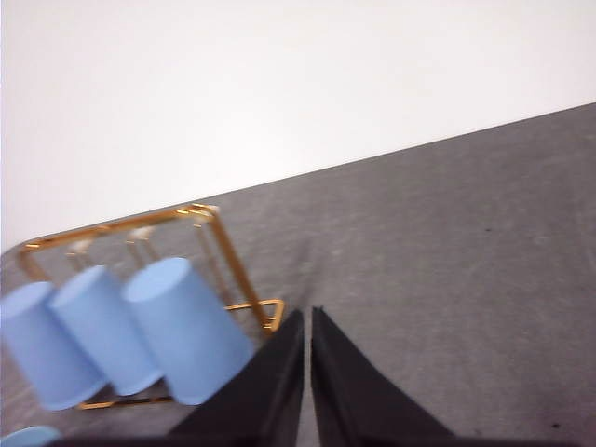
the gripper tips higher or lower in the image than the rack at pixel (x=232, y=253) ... lower
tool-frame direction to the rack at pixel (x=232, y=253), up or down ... down
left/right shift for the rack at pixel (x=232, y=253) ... 7.1 cm to the left
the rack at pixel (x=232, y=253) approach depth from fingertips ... 26.2 cm
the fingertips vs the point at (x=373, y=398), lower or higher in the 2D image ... higher
